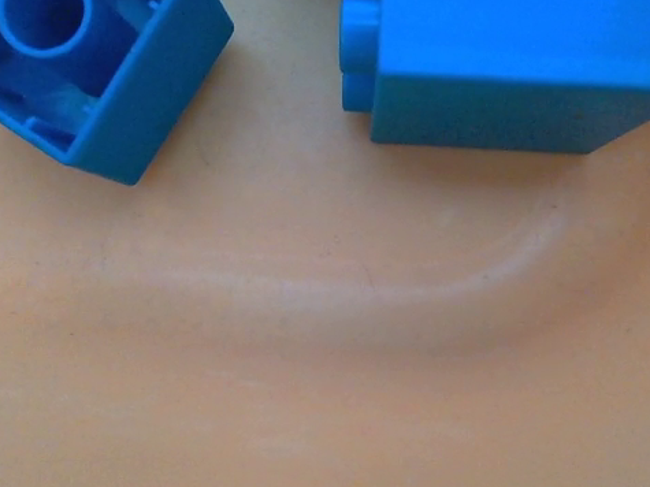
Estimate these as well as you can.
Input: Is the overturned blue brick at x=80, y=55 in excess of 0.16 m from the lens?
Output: no
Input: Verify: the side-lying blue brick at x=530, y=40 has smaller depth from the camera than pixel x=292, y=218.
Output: yes
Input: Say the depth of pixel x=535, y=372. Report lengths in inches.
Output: 3.3
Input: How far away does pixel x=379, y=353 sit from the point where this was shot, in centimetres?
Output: 9.1
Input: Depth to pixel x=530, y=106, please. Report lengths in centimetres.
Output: 6.9
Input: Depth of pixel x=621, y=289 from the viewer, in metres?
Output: 0.090
